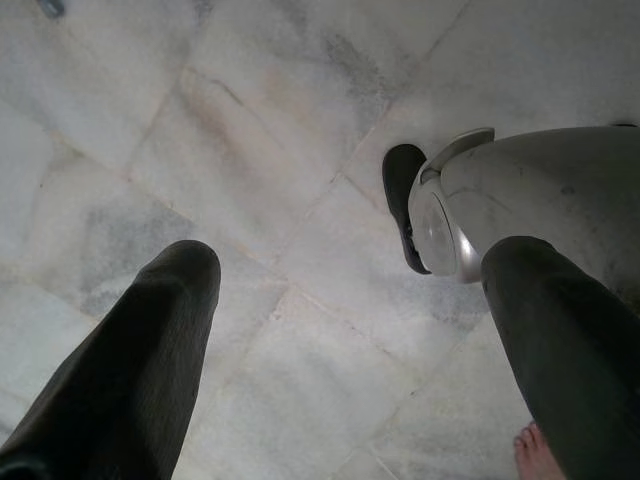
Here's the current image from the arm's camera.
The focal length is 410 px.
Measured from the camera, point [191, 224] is 61.6 centimeters away.
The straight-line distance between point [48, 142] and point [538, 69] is 70.7 centimeters.
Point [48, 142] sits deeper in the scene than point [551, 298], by 53.4 centimeters.
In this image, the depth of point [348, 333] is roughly 63.5 centimeters.
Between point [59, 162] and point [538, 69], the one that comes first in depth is point [538, 69].
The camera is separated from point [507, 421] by 64.4 centimeters.
